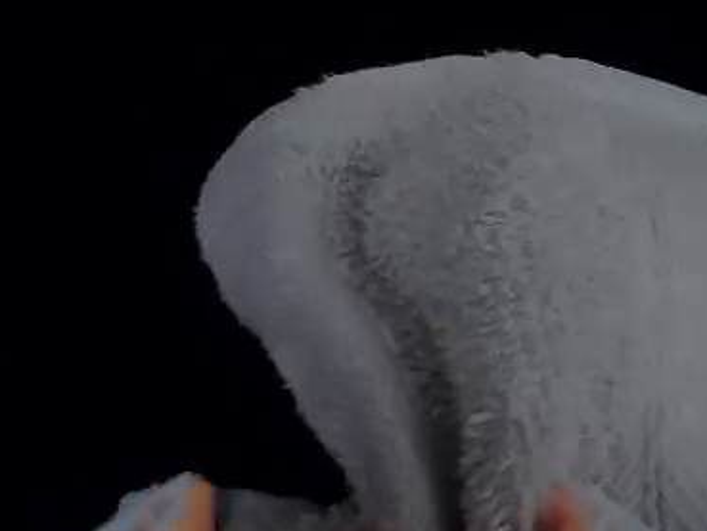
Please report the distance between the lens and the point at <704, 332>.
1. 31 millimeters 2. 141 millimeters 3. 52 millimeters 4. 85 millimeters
2
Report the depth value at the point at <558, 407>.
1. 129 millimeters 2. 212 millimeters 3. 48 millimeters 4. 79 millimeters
1
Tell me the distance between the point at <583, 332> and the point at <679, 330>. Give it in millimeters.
16 millimeters
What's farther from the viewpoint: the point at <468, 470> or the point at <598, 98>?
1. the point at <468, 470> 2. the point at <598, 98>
2
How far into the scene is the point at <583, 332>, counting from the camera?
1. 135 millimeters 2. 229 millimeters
1
